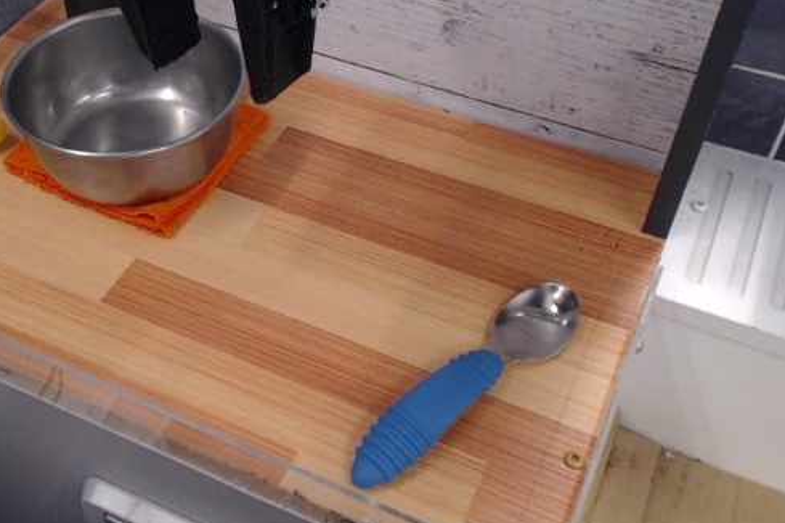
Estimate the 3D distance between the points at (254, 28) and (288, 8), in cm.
1.3
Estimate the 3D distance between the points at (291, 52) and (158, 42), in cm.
5.8
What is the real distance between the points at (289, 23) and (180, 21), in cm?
6.9
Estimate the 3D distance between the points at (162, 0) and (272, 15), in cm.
6.8
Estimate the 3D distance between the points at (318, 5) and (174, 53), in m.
0.09
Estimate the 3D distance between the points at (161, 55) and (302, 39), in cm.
6.2
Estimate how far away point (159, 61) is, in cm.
37.9
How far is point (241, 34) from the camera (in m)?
0.33
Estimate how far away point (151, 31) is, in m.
0.37
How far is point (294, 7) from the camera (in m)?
0.32
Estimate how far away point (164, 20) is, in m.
0.37
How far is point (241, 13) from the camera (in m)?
0.32
